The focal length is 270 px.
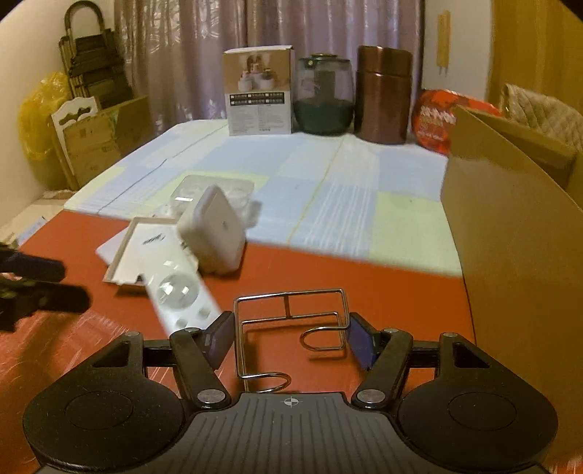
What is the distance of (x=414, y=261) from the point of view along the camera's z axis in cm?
23.7

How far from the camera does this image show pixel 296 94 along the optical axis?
47.1 centimetres

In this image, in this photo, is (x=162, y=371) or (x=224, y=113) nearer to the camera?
(x=162, y=371)

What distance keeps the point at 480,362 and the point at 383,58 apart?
0.503 m

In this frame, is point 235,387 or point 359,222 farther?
point 359,222

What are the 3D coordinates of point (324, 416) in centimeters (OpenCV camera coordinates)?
(0.7, 3.5, 5.1)

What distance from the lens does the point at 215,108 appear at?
142.2 centimetres

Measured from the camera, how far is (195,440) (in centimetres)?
4.2

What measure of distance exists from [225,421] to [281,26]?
1.500 m

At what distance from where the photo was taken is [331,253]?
0.815 ft

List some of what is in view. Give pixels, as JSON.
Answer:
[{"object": "metal wire rack", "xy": [288, 306]}]

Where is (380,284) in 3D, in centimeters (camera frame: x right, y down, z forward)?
(7.5, 2.7, 21.8)

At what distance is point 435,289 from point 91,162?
1343 mm

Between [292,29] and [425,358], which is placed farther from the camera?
[292,29]

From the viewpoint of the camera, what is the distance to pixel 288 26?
3.327 ft

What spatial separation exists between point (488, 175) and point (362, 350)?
17.5 centimetres

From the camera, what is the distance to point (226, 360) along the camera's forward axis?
0.168 metres

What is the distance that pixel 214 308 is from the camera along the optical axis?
185mm
